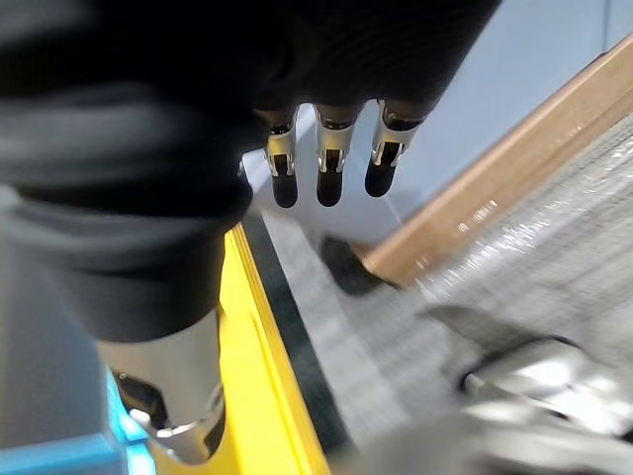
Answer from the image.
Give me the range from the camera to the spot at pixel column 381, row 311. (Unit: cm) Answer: 62.3 centimeters
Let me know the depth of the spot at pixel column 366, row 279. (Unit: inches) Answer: 26.2 inches
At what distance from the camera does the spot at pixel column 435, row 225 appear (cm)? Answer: 45.4 centimeters
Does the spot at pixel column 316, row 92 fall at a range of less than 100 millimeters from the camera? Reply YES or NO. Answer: YES
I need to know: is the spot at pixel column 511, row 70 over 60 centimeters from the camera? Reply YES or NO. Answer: NO
